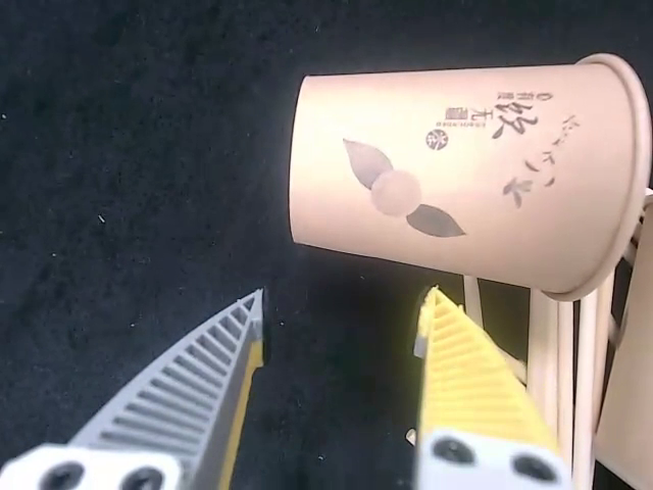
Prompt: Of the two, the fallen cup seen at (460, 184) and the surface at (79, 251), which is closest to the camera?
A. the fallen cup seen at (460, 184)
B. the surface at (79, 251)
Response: A. the fallen cup seen at (460, 184)

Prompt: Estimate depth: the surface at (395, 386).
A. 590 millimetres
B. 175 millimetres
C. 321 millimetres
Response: B. 175 millimetres

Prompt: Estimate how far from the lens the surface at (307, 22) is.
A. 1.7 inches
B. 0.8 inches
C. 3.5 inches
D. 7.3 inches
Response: D. 7.3 inches

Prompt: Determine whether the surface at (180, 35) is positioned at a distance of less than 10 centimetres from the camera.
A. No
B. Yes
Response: A. No

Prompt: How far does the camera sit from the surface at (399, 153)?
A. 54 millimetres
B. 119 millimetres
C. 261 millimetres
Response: B. 119 millimetres

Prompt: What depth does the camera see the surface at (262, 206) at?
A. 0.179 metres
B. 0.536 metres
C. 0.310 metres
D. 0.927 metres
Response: A. 0.179 metres

